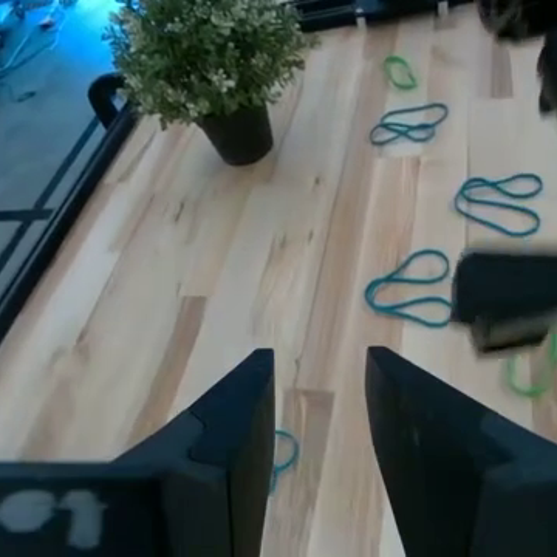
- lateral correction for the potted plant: left
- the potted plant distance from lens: 438mm
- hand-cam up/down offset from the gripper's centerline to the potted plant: up by 96mm
